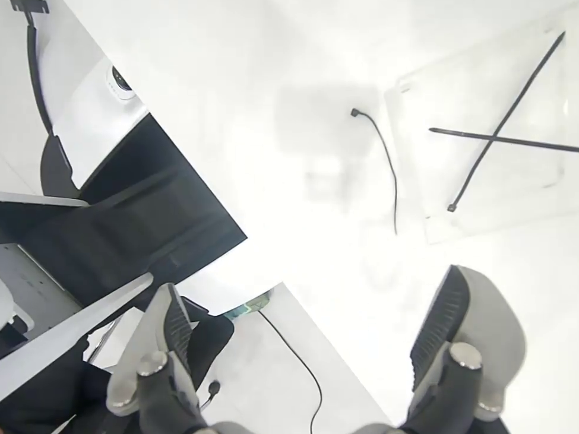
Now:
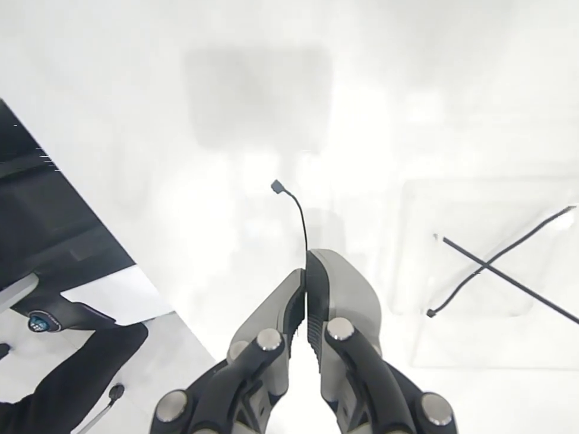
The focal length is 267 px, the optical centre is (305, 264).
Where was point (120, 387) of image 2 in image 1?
[216, 383]
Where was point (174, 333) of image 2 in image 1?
[255, 330]
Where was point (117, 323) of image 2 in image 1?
[210, 313]
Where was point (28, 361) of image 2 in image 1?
hidden
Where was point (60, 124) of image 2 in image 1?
[165, 97]
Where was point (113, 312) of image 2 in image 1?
[206, 303]
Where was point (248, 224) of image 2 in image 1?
[296, 145]
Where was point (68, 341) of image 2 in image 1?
hidden
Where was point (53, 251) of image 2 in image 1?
[162, 252]
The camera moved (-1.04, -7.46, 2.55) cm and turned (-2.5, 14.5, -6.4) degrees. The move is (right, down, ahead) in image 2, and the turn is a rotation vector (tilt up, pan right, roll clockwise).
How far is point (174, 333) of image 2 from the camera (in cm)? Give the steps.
In image 1: (255, 330)
Lens distortion: small
With the camera's turn undone = (255, 330) rotated by (2.5, -14.5, 6.4) degrees = (174, 313)
Shift in y = 313 - 333 = -20 px
Pixels from centre = 313 - 264 = 49 px
Depth = (focal length * move down - pixels from centre * move ahead) / shift = (267 * (-7.46) - 49 * 2.55) / (-20) = (-1991.82 - 124.95) / (-20) = -2116.77 / (-20) = 105.8 cm
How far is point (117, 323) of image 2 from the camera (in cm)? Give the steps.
In image 1: (210, 313)
Lens distortion: small
With the camera's turn undone = (210, 313) rotated by (2.5, -14.5, 6.4) degrees = (120, 291)
Shift in y = 291 - 323 = -32 px
Pixels from centre = 291 - 264 = 27 px
Depth = (focal length * move down - pixels from centre * move ahead) / shift = (267 * (-7.46) - 27 * 2.55) / (-32) = (-1991.82 - 68.85) / (-32) = -2060.67 / (-32) = 64.4 cm
